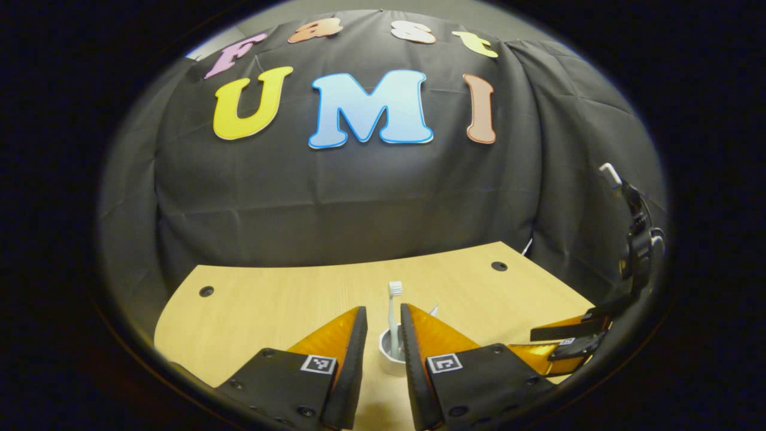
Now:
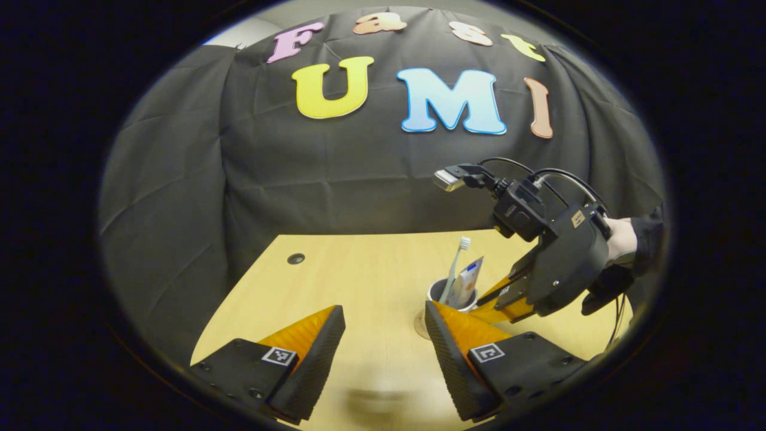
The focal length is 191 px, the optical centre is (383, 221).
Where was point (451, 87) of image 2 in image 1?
[369, 92]
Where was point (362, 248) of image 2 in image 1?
[267, 283]
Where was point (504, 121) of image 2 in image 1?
[431, 126]
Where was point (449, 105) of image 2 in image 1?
[364, 113]
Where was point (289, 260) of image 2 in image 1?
[201, 292]
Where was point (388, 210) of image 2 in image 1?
[297, 239]
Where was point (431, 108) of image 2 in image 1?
[343, 118]
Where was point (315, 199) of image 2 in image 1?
[226, 227]
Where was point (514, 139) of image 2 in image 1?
[443, 148]
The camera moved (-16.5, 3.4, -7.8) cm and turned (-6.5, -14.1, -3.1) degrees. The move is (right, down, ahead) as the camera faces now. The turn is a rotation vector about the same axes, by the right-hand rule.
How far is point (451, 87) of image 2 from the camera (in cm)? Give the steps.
Same point in image 1: (369, 92)
Lens distortion: too large to triangulate
Depth by eye ~ 55.2 cm
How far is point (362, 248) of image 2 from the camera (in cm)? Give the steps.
Same point in image 1: (267, 283)
Lens distortion: too large to triangulate
Depth by eye ~ 66.1 cm
